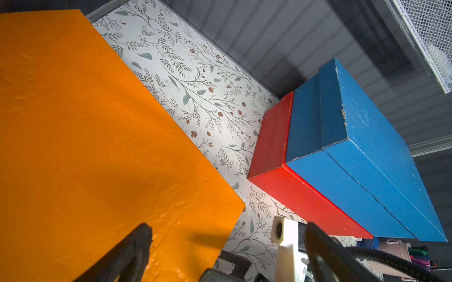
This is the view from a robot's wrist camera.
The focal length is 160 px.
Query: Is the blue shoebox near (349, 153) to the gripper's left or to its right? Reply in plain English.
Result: Measured against the claw, the blue shoebox near (349, 153) lies right.
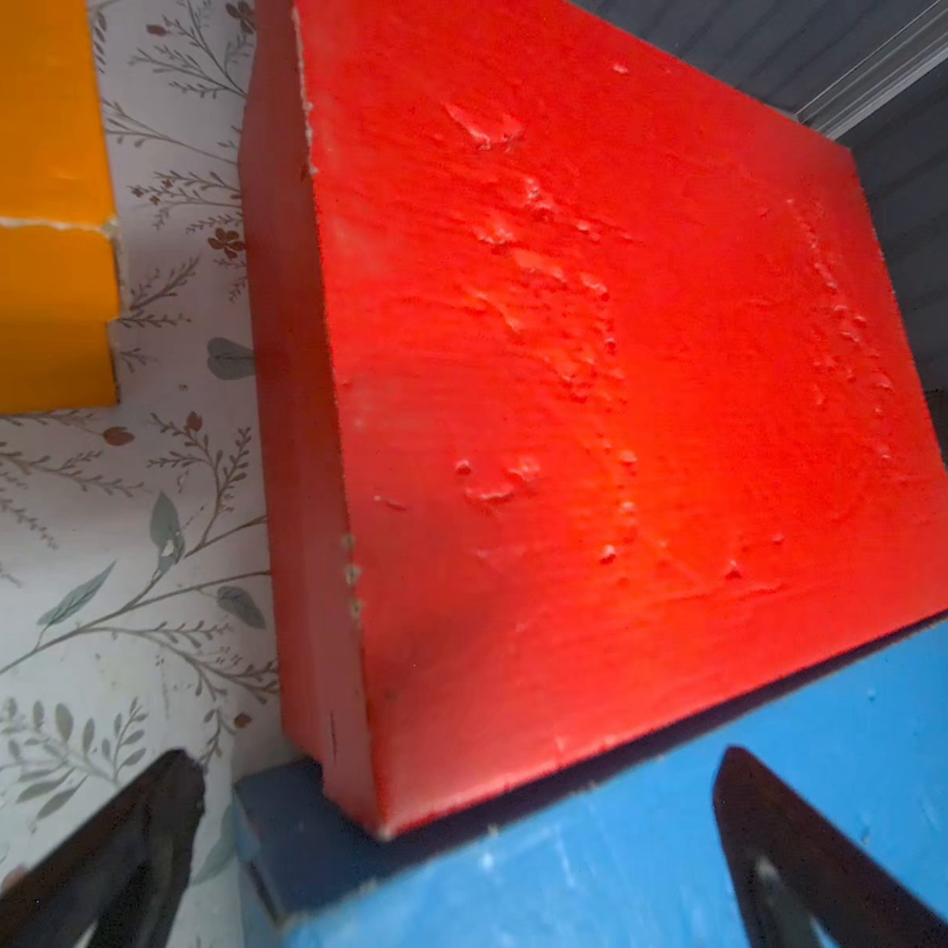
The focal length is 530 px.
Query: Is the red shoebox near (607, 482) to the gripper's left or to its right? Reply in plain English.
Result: Measured against the claw, the red shoebox near (607, 482) lies right.
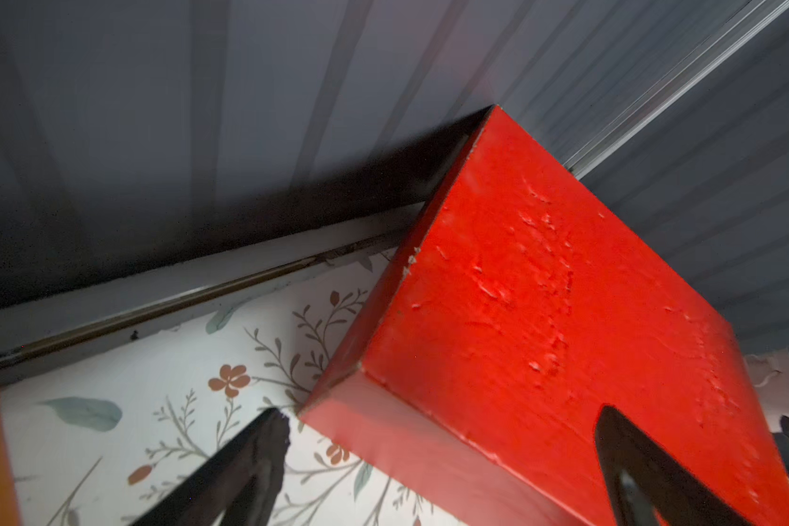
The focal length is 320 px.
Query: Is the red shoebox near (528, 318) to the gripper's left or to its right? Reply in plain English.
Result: Measured against the claw, the red shoebox near (528, 318) lies right.
